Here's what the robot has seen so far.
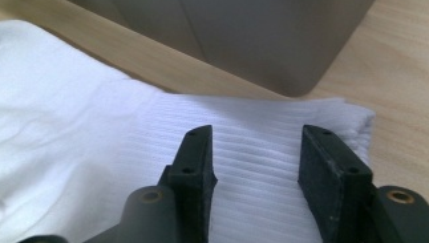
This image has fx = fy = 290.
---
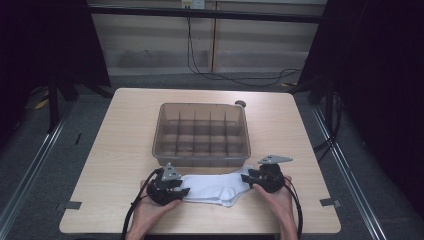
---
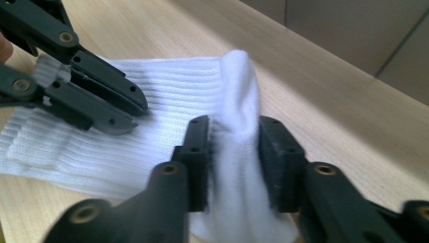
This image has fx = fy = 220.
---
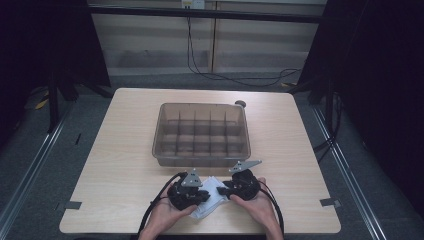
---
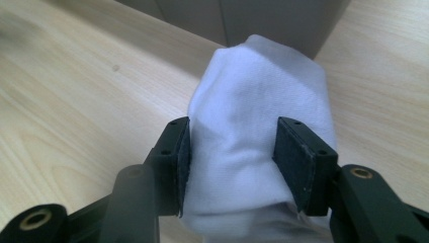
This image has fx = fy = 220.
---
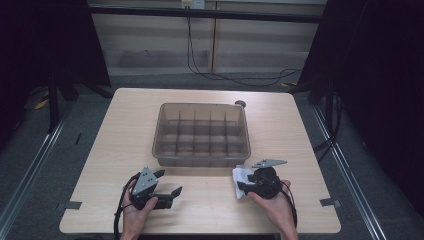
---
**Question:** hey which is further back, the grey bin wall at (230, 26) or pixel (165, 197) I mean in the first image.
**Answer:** grey bin wall at (230, 26)

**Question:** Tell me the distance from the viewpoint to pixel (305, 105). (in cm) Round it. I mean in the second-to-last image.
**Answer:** 9

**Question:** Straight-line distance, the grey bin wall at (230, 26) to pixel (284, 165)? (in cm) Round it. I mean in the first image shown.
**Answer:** 6

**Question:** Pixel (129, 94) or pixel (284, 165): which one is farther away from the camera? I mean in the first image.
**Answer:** pixel (129, 94)

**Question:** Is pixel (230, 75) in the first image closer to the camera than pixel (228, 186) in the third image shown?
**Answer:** No.

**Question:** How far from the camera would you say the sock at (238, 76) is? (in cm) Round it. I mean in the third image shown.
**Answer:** 10

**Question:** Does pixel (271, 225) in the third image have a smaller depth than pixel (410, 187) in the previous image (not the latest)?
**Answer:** Yes.

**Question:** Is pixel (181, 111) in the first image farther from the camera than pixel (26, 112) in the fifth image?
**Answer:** No.

